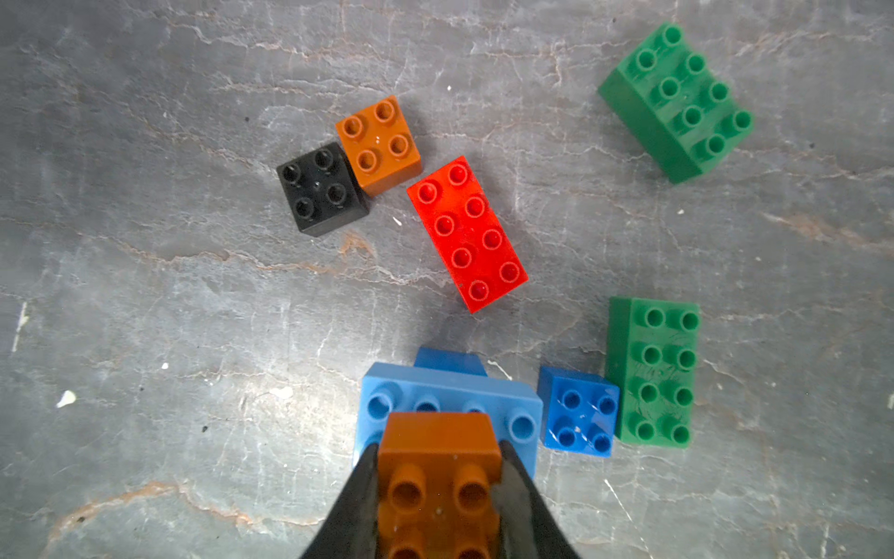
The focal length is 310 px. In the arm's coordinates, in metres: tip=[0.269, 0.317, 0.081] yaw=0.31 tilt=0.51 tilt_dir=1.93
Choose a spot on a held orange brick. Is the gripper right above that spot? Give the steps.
Held orange brick: at (438, 436)
Going straight down, the gripper lands at: (439, 456)
Gap right in the picture ≈ -0.001 m
Gap up in the picture ≈ 0.010 m
Picture right, in the arm's axes = (cos(yaw), sin(yaw)) = (cos(0.31), sin(0.31)) = (0.952, 0.305)
Picture up, in the arm's axes = (-sin(yaw), cos(yaw)) = (-0.305, 0.952)
Move = gap right × picture right + gap up × picture up = -0.001 × (0.952, 0.305) + 0.010 × (-0.305, 0.952) = (-0.004, 0.009) m
New position = tip + move = (0.269, 0.317) + (-0.004, 0.009) = (0.265, 0.326) m
Distance to move = √((-0.004)² + 0.009²) = 0.010 m
Lined up (within 0.02 m)? 0.010 < 0.02, so yes
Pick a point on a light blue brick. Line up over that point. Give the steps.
Light blue brick: at (523, 411)
Going straight down, the gripper lands at: (439, 456)
Gap right in the picture ≈ 0.028 m
Gap up in the picture ≈ 0.009 m
Picture right, in the arm's axes = (cos(yaw), sin(yaw)) = (cos(0.31), sin(0.31)) = (0.952, 0.305)
Picture up, in the arm's axes = (-sin(yaw), cos(yaw)) = (-0.305, 0.952)
Move = gap right × picture right + gap up × picture up = 0.028 × (0.952, 0.305) + 0.009 × (-0.305, 0.952) = (0.024, 0.017) m
New position = tip + move = (0.269, 0.317) + (0.024, 0.017) = (0.293, 0.334) m
Distance to move = √(0.024² + 0.017²) = 0.029 m
Lined up before the move (within 0.02 m)? 0.029 ≥ 0.02, so no
